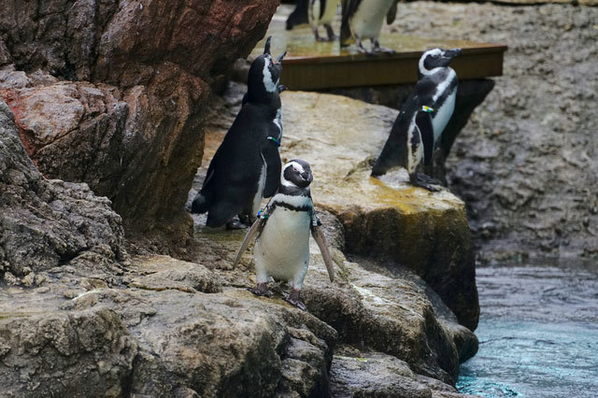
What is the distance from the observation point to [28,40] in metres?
9.13

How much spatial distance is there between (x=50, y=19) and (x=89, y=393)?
11.8 feet

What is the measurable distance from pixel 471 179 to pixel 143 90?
1013 centimetres

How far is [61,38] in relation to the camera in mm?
9164

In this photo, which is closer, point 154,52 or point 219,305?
point 219,305

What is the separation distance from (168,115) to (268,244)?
47.2 inches

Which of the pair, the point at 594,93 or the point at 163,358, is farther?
the point at 594,93

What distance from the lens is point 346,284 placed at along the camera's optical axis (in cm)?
954

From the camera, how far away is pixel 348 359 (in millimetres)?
8391

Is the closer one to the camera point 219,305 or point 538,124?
point 219,305

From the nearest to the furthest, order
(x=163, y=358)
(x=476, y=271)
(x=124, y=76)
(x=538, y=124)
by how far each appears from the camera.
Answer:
1. (x=163, y=358)
2. (x=124, y=76)
3. (x=476, y=271)
4. (x=538, y=124)

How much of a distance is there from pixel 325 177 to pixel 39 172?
5670 mm

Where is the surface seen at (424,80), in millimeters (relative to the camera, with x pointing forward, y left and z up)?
(13812, -848, 797)

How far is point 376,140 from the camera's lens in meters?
15.1

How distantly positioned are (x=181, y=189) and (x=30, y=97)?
1.85 m

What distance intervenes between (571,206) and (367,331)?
947cm

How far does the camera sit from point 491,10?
23281mm

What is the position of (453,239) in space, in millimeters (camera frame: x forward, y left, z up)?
(12625, -954, -251)

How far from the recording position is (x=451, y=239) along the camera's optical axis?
1262 centimetres

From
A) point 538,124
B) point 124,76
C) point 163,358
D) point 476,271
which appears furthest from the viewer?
point 538,124

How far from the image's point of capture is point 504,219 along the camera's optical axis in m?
18.4

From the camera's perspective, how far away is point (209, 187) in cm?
1102

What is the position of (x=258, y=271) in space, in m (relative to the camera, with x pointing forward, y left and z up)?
(8.61, 0.17, -0.30)
